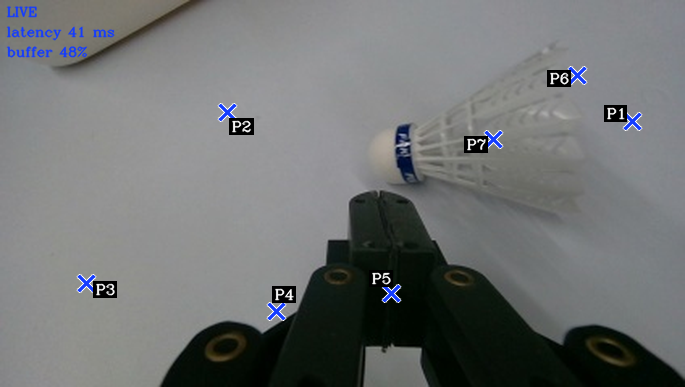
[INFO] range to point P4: 0.146 meters
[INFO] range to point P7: 0.131 meters
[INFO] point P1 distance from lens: 0.159 meters
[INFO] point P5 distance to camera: 0.076 meters
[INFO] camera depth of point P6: 0.175 meters
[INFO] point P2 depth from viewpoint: 0.202 meters
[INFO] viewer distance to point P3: 0.168 meters
